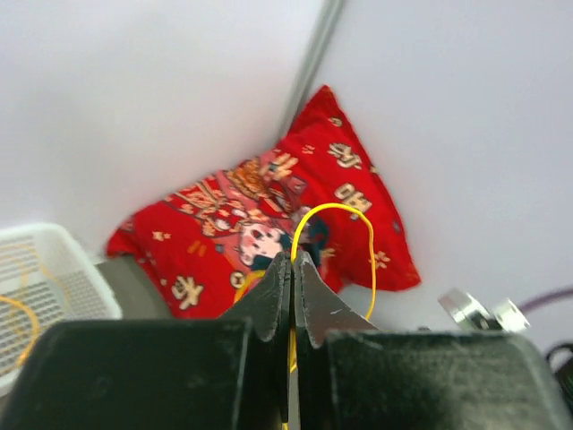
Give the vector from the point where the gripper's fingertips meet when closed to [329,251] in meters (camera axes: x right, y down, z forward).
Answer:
(0.090, 0.064, 0.669)

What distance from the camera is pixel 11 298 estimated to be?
59.9cm

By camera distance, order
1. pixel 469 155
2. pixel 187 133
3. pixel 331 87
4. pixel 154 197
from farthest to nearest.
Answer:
pixel 331 87 → pixel 154 197 → pixel 187 133 → pixel 469 155

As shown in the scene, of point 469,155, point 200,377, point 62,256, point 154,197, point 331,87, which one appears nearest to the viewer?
point 200,377

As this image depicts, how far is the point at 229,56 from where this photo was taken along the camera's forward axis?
27.04 inches

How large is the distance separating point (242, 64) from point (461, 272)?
0.641 m

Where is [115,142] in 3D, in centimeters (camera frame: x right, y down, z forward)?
(-31.9, -13.2, 62.9)

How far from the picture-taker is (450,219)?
0.739 meters

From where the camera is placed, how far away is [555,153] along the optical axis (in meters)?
0.594

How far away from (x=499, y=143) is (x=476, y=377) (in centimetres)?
73.5

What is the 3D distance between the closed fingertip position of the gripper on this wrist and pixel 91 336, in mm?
118

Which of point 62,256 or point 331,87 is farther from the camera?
point 331,87

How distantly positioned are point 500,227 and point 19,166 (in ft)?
2.789

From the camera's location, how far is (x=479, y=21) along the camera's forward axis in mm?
617

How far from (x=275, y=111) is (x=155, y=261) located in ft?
1.526

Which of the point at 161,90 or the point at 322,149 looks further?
the point at 322,149

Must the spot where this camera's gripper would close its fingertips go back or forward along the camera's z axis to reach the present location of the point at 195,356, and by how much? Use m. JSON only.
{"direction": "back", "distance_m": 0.117}

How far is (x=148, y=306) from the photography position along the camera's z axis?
69.3 cm

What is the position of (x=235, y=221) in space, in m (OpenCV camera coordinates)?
(-0.115, 0.013, 0.729)

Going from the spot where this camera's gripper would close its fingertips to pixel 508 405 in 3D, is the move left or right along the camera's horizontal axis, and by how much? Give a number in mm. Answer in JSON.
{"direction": "right", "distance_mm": 17}

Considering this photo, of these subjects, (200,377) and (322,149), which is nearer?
(200,377)

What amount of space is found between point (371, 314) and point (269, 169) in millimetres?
463

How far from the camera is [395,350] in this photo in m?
0.032

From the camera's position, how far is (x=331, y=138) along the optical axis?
80.6 cm

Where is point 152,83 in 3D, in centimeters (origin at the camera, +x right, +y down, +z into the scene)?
(-24.2, -23.0, 60.7)

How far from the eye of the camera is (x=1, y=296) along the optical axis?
59.5cm

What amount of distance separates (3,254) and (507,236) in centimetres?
91.8
